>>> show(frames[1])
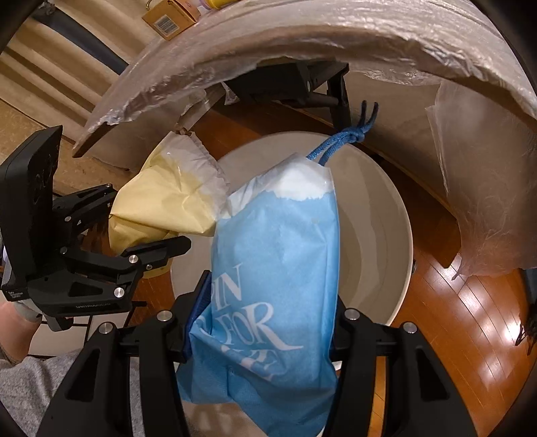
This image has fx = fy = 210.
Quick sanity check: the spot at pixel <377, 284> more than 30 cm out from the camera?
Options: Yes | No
No
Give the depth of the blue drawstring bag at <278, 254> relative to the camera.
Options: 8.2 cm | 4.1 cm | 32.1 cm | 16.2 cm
8.2 cm
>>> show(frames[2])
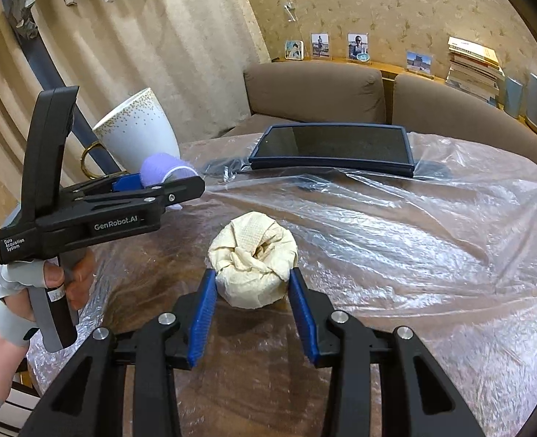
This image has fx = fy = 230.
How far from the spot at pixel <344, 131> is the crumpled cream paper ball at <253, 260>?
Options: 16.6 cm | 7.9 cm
16.6 cm
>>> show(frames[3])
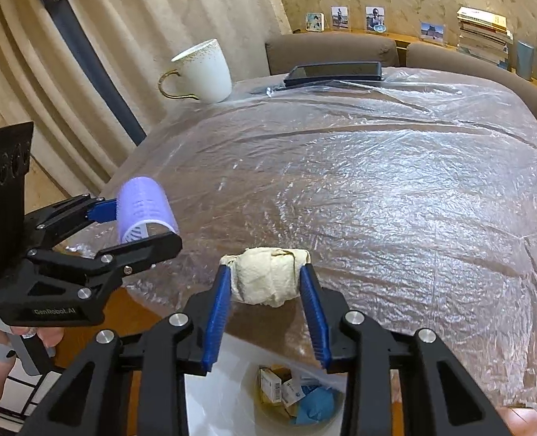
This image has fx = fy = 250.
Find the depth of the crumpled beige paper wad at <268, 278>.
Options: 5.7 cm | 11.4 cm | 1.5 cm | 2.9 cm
11.4 cm
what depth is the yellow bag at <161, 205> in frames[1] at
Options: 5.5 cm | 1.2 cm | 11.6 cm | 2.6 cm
11.6 cm
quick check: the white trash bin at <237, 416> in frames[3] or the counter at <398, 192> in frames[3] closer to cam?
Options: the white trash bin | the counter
the counter
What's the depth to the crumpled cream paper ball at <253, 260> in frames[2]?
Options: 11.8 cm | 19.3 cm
11.8 cm
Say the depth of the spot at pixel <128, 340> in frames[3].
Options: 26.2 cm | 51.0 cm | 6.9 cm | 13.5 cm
6.9 cm
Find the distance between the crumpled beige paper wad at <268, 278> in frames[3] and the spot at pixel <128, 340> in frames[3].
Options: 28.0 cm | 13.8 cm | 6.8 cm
6.8 cm
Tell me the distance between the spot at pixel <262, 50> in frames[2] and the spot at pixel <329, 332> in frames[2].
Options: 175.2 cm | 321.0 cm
175.2 cm
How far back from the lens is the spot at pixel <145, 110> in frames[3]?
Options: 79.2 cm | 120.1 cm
120.1 cm
